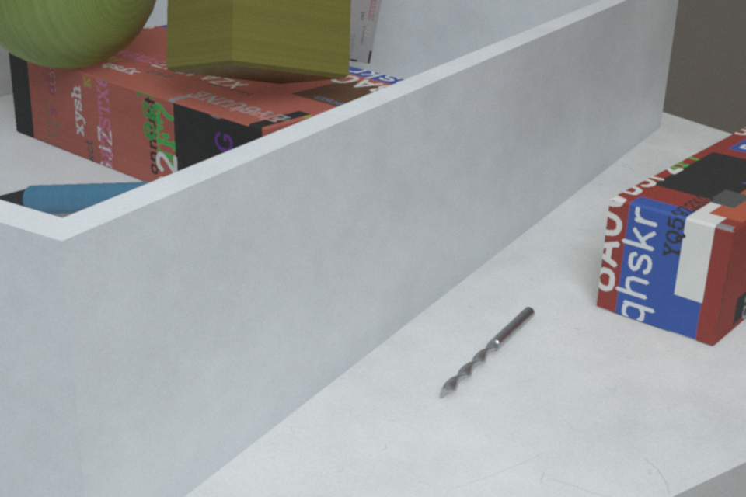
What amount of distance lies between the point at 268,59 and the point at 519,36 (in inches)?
3.50

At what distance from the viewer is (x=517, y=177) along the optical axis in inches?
15.28

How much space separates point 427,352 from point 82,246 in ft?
0.459

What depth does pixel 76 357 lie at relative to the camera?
0.208 metres

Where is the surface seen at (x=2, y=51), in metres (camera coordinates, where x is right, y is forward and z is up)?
(-0.186, 0.541, 0.099)

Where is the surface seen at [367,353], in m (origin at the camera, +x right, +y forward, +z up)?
(-0.002, 0.316, -0.031)

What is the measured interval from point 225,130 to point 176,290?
172mm

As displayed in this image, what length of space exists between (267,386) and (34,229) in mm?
88

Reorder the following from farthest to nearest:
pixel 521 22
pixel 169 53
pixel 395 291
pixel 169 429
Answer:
pixel 521 22 → pixel 169 53 → pixel 395 291 → pixel 169 429

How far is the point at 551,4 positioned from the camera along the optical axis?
0.545m

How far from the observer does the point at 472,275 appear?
1.216 ft

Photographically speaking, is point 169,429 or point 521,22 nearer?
point 169,429

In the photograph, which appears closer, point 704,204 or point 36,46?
point 704,204

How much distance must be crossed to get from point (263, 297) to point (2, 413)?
2.60 inches

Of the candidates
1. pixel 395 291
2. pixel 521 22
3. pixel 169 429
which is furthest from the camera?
pixel 521 22

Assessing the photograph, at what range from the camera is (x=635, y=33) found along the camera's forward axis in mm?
472

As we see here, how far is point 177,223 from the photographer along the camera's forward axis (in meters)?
0.225

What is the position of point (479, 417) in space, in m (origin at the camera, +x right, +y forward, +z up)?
(0.028, 0.286, -0.045)

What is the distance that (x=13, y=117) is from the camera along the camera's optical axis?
515 millimetres

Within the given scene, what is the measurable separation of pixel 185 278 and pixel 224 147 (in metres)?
0.171

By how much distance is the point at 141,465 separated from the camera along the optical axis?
0.233 meters

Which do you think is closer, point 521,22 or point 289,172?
point 289,172

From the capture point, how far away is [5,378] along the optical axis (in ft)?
0.721
